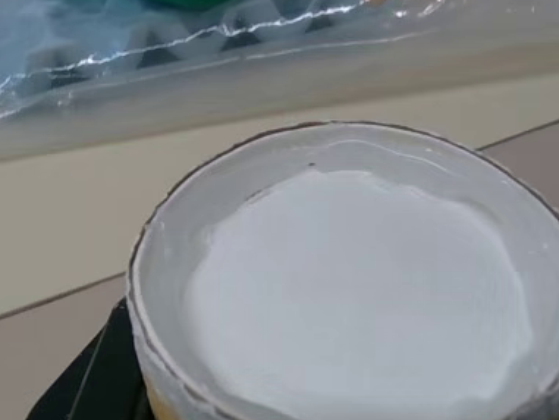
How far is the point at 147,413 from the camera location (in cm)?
6.4

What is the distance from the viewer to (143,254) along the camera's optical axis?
0.066m

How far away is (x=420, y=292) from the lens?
65 millimetres

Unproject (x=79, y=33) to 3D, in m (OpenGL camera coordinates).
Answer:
(-0.088, 0.078, -0.262)

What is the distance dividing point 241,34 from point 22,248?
0.135 m

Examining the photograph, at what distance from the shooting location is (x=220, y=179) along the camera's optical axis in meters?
0.075

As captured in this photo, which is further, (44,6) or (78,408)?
(44,6)

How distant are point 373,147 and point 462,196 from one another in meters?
0.013

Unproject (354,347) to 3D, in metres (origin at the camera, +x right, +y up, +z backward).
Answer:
(0.008, -0.015, -0.061)

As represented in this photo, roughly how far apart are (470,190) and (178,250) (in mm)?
36

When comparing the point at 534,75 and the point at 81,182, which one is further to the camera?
the point at 534,75

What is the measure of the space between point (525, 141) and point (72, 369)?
0.210 metres

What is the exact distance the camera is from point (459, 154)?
0.074 meters

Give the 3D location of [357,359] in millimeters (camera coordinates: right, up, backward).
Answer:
(8, -16, -60)

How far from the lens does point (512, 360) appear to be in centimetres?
5.9

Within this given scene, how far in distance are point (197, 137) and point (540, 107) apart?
0.485ft

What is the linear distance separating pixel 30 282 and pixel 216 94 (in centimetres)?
11.6

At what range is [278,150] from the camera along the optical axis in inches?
3.04

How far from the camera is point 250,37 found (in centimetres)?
26.8

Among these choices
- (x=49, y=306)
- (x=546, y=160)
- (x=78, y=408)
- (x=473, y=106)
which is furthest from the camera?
(x=473, y=106)

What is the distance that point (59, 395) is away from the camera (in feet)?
0.217

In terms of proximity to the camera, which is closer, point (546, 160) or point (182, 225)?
point (182, 225)

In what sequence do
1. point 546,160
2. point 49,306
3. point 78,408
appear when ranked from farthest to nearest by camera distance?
point 546,160
point 49,306
point 78,408
